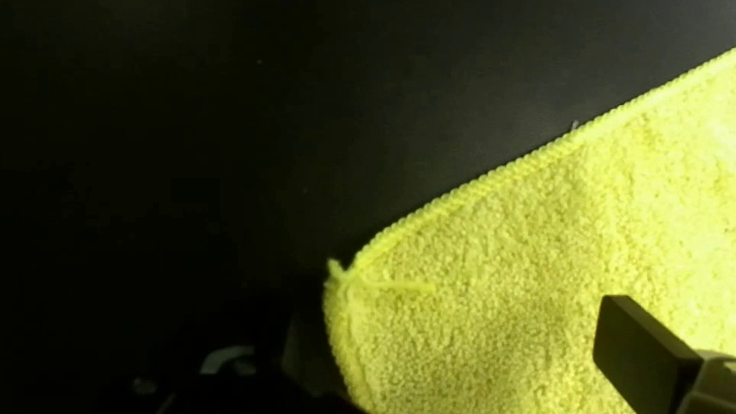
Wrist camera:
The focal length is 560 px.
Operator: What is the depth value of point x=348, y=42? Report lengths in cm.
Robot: 16.9 cm
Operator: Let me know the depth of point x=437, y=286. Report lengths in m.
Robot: 0.166 m
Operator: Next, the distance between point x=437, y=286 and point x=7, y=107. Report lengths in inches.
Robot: 5.1 in
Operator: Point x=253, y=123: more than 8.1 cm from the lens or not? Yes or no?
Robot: yes
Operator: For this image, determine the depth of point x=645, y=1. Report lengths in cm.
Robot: 19.0 cm
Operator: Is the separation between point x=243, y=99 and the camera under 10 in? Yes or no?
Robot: yes
